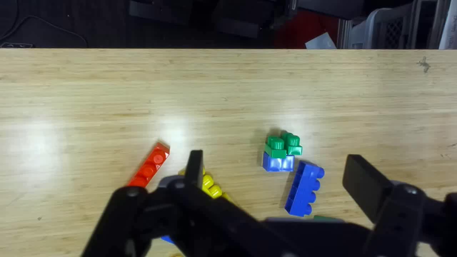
Q1. Keeping the camera still, which direction would the small blue brick seen at (310, 172) have to move to be centred left-to-right in the image? Select left or right.
1: left
2: right
A1. 1: left

Q2. Quick one: the bright-green studded brick seen at (275, 150) wider than 5.8 centimeters?
1: No
2: Yes
A2. 1: No

Q3. Work out the camera-relative left/right, up/down and forward/back move that takes the small blue brick seen at (310, 172) to the spot where the bright-green studded brick seen at (275, 150) is.
1: left by 8.8 centimeters / up by 5.5 centimeters / back by 5.3 centimeters
2: right by 8.8 centimeters / up by 5.5 centimeters / back by 5.3 centimeters
3: right by 8.8 centimeters / down by 5.5 centimeters / back by 5.3 centimeters
4: left by 8.8 centimeters / down by 5.5 centimeters / back by 5.3 centimeters
A3. 1: left by 8.8 centimeters / up by 5.5 centimeters / back by 5.3 centimeters

